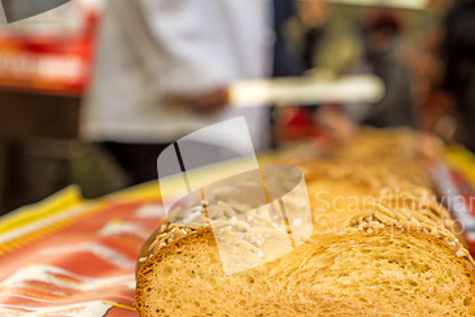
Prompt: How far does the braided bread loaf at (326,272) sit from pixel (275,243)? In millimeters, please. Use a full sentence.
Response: The Euclidean distance from pixel (275,243) to the braided bread loaf at (326,272) measures 26 millimeters.

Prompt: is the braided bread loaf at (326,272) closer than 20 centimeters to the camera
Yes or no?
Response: no

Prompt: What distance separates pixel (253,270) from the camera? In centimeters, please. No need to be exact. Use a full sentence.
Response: In this image, the depth of pixel (253,270) is roughly 39 centimeters.

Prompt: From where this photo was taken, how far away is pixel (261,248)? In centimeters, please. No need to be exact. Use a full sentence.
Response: Seen from the camera, pixel (261,248) lies at a depth of 39 centimeters.

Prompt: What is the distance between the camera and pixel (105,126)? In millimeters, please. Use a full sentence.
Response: The z-distance from the camera to pixel (105,126) is 568 millimeters.

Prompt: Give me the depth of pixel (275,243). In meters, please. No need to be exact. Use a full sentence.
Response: Seen from the camera, pixel (275,243) lies at a depth of 0.39 meters.

